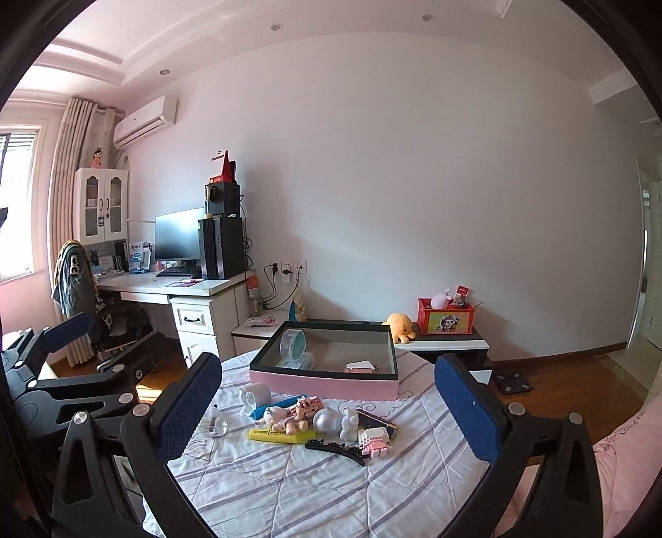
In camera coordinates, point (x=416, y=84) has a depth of 1.24 m.
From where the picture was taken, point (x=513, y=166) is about 1.23 m away.
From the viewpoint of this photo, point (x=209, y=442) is 0.30 m away.
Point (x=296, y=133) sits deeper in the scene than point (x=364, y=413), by 1.09 m.
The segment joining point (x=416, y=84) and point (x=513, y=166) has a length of 0.85 m.
